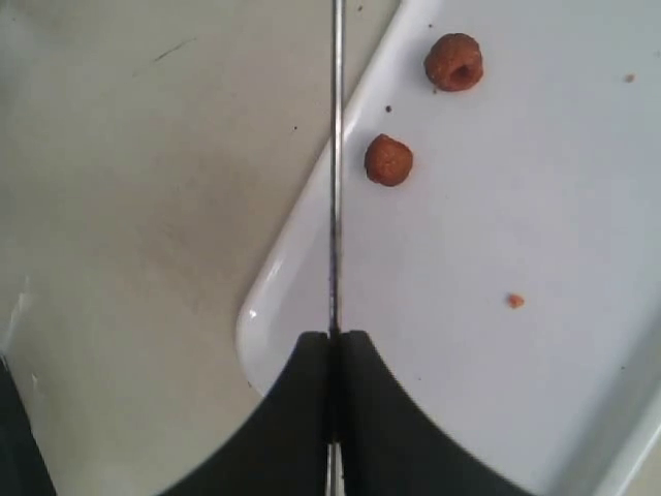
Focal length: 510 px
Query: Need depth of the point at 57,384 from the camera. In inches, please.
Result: It's about 17.0 inches away.
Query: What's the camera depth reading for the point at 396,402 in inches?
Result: 3.3 inches or so.
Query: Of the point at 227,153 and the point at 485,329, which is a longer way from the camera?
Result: The point at 227,153 is further.
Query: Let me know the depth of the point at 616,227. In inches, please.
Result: Approximately 7.5 inches.
